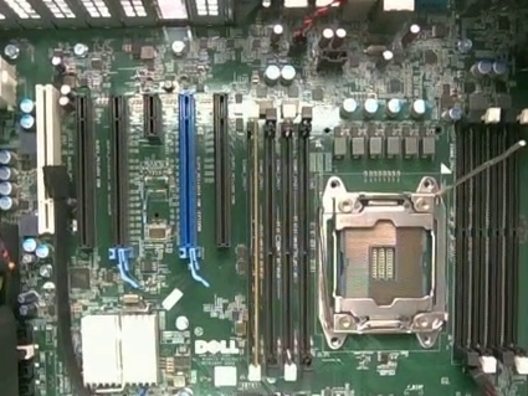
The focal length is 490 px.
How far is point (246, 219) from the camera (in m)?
0.30
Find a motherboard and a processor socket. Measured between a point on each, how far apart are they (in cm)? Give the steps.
Motherboard: pixel (275, 231), depth ≈ 29.4 cm
Processor socket: pixel (383, 242), depth ≈ 29.3 cm
Offset in the image plane ≈ 6.5 cm
Depth offset = 29.4 - 29.3 = 0.1 cm
Straight-line distance = sqrt(offset in the image plane^2 + depth offset^2) = sqrt(6.5^2 + 0.1^2) = 6.5 cm
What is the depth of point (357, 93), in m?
0.29
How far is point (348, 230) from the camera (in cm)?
29.2
